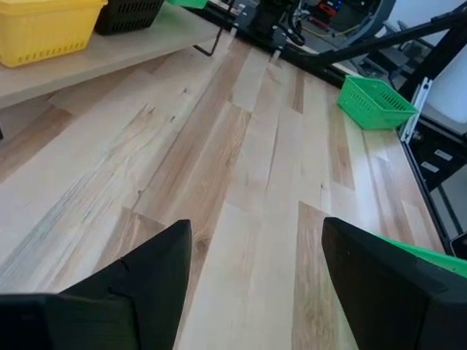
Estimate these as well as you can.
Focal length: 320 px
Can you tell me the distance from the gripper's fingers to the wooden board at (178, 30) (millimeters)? approx. 449 mm
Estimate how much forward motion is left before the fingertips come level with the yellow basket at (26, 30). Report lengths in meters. approx. 0.18 m
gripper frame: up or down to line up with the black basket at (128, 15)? up
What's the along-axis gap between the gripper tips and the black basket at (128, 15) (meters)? approx. 0.32 m
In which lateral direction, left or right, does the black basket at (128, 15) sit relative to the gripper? left
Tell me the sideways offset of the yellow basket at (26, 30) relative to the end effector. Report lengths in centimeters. 17 cm left
